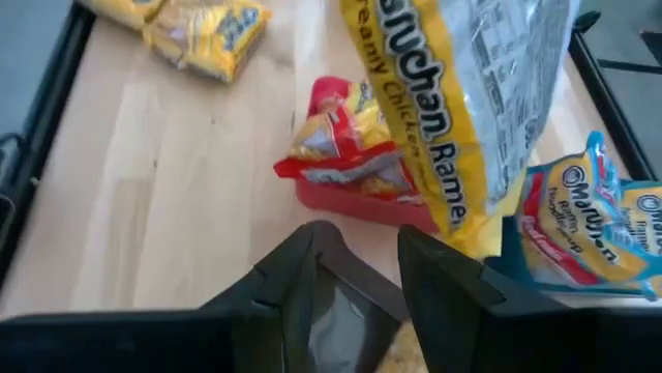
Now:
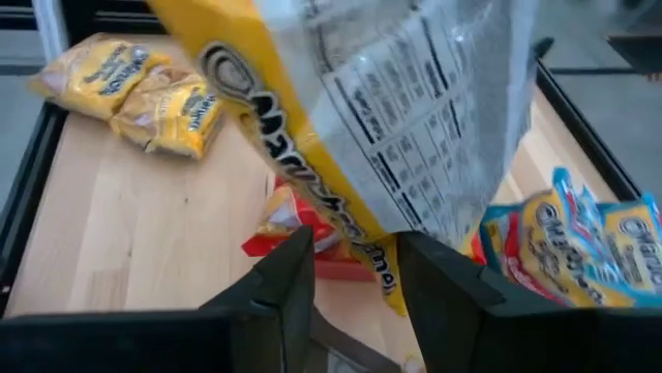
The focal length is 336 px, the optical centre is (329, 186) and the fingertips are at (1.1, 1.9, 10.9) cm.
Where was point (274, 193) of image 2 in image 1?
[307, 122]
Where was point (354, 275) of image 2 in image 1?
[379, 213]
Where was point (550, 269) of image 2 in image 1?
[568, 229]
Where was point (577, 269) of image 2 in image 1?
[596, 230]
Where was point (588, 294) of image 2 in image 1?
[602, 254]
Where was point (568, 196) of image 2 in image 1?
[599, 160]
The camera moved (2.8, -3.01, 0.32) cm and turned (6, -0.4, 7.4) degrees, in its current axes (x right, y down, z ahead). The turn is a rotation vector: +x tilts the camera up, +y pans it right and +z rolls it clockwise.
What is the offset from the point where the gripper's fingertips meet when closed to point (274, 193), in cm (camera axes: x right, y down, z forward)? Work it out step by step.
Match in image 1: (307, 122)
Lens distortion: small
With the camera's turn undone = (307, 122) rotated by (-6, 0.4, -7.4) degrees = (304, 161)
Parallax in y = 161 - 193 = -32 px
Pixels from centre = 161 - 186 = -25 px
Depth = (focal length * move down - pixels from centre * move ahead) / parallax = (336 * (-3.01) - (-25) * 0.32) / (-32) = (-1011.36 - (-8)) / (-32) = -1003.36 / (-32) = 31.4 cm
Right of the camera = (x - centre x) * depth / focal length = (274 - 329) * 31.4 / 336 = -5.1 cm
Down from the camera = (y - centre y) * depth / focal length = (193 - 186) * 31.4 / 336 = 0.7 cm
From the fingertips = (right, down, depth) - fingertips = (-5.1, 0.7, 31.4) - (1.1, 1.9, 10.9) = (-6.2, -1.2, 20.5) cm
Between the fingers? no
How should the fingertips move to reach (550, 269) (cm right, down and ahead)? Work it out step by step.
Match in image 1: (568, 229)
Lens distortion: small
With the camera's turn undone = (568, 229) rotated by (-6, 0.4, -7.4) degrees = (581, 233)
Parallax in y = 233 - 269 = -36 px
Pixels from centre = 233 - 186 = 47 px
Depth = (focal length * move down - pixels from centre * move ahead) / parallax = (336 * (-3.01) - 47 * 0.32) / (-36) = (-1011.36 - 15.04) / (-36) = -1026.4 / (-36) = 28.5 cm
Right of the camera ≈ 19.0 cm
Down from the camera ≈ 7.2 cm
From the fingertips = (right, down, depth) - fingertips = (19.0, 7.2, 28.5) - (1.1, 1.9, 10.9) = (17.9, 5.3, 17.6) cm
Between the fingers? no
